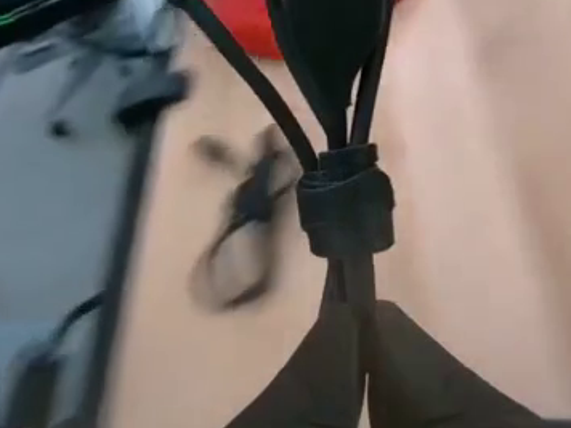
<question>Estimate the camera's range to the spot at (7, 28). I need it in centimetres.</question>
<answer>Somewhere near 53.3 cm.</answer>
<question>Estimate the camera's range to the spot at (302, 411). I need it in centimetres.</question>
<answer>Somewhere near 6.1 cm.</answer>
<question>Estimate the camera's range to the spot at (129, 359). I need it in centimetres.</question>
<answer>Somewhere near 25.0 cm.</answer>
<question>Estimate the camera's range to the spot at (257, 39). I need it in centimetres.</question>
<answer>Somewhere near 33.2 cm.</answer>
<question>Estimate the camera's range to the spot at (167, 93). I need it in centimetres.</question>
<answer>Somewhere near 35.9 cm.</answer>
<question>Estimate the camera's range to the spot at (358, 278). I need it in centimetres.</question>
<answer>Somewhere near 10.3 cm.</answer>
